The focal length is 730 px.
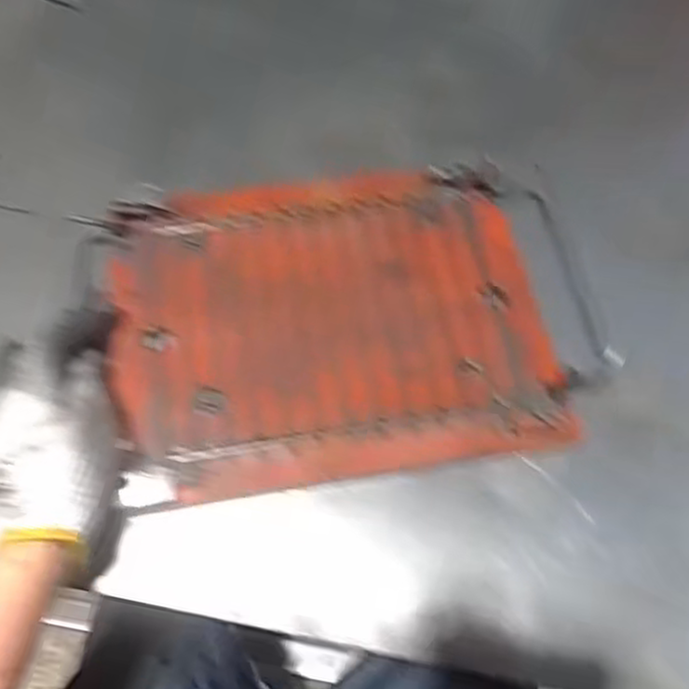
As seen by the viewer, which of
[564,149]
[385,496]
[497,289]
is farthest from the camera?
[564,149]

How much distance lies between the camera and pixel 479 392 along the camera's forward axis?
497 millimetres

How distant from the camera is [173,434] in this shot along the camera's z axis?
479 mm

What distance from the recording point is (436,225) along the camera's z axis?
56.1 cm

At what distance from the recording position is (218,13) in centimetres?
66.4

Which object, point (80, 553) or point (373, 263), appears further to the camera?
point (373, 263)

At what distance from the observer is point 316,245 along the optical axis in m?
0.55

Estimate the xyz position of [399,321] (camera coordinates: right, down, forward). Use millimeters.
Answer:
(39, -16, 520)

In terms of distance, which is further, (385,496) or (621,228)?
(621,228)

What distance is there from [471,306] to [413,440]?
0.11 m

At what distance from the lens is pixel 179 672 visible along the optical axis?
1.876ft

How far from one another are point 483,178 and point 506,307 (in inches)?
4.28

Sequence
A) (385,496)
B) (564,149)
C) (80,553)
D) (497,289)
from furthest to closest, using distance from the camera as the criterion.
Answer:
(564,149) → (497,289) → (385,496) → (80,553)

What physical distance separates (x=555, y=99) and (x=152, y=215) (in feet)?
1.17

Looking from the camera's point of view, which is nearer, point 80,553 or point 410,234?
point 80,553

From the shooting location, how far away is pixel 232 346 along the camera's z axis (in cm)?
51.5

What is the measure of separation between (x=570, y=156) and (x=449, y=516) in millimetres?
321

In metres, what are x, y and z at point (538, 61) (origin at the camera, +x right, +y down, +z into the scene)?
(0.173, -0.253, 0.657)

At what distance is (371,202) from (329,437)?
0.645ft

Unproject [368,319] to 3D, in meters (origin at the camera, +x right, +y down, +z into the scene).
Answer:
(0.017, -0.017, 0.520)

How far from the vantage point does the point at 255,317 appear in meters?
0.53

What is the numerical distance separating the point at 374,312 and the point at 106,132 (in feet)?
0.97

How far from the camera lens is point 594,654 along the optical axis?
43.8 centimetres
